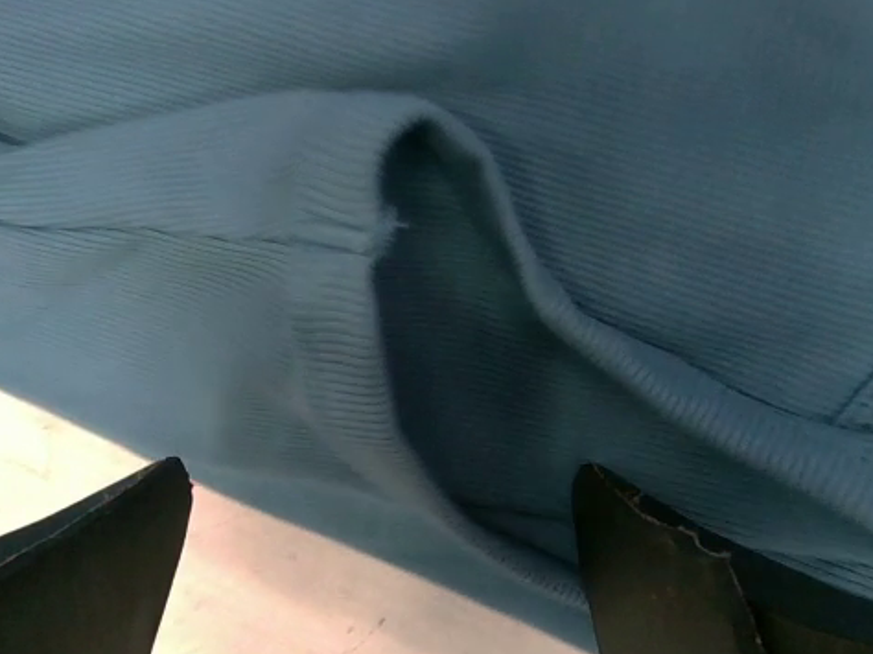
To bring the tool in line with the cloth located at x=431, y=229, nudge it right.
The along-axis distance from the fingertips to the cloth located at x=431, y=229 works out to 3.7 centimetres.
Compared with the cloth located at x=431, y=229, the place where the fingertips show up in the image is lower.
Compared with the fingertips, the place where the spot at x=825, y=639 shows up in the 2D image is lower.
